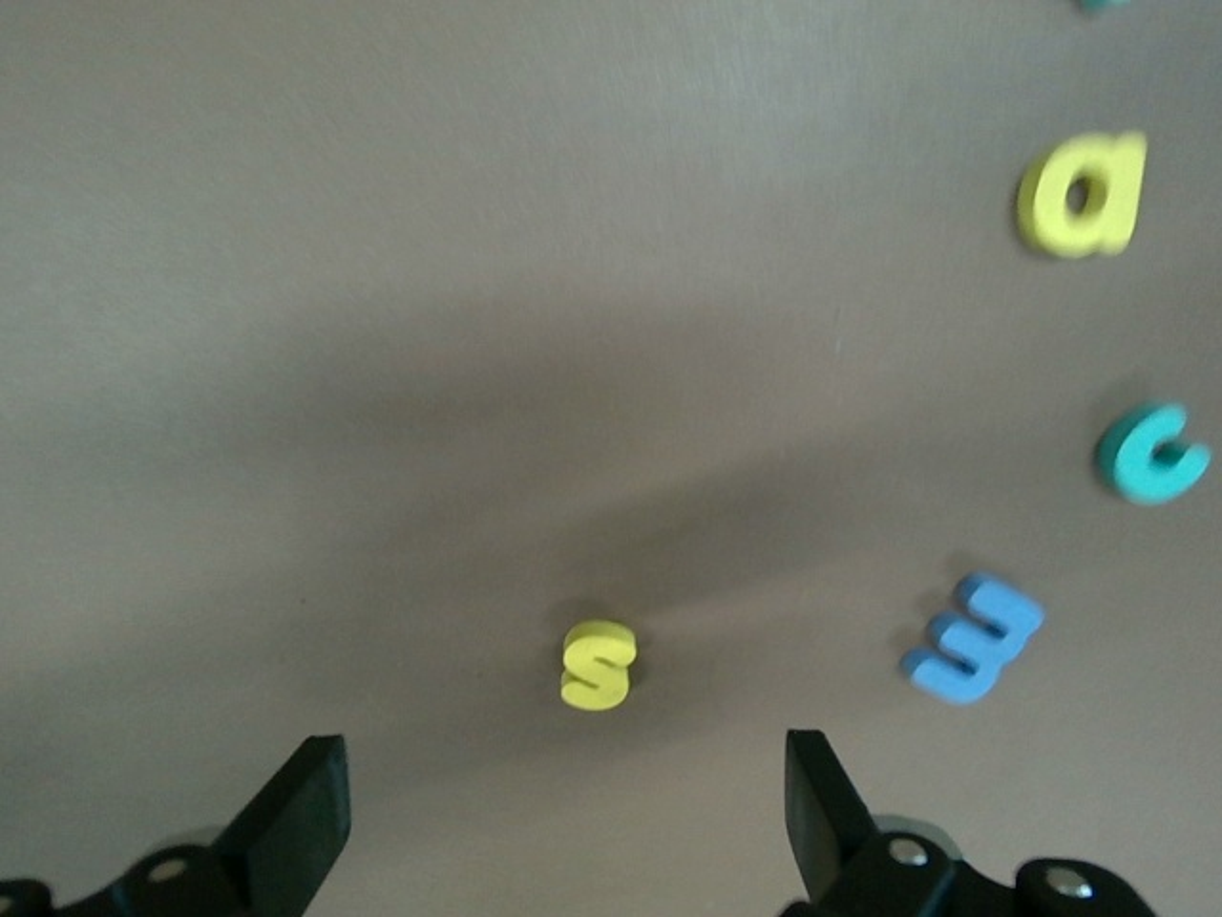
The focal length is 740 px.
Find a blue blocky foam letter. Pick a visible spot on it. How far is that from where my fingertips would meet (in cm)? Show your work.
Where the fingertips would meet: at (570, 746), depth ≈ 16.4 cm
Blue blocky foam letter: at (972, 640), depth ≈ 20.9 cm
Ahead = object depth − fingertip depth = 20.9 − 16.4 = 4.5 cm
Right of the fingertips ≈ 11.1 cm
Down from the fingertips ≈ -1.3 cm
Straight-line distance = √(ahead² + right² + down²) = √(4.5² + 11.1² + (-1.3)²) = 12.0 cm
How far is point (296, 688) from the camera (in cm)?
21.5
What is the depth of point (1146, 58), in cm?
17.0
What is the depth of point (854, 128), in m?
0.17
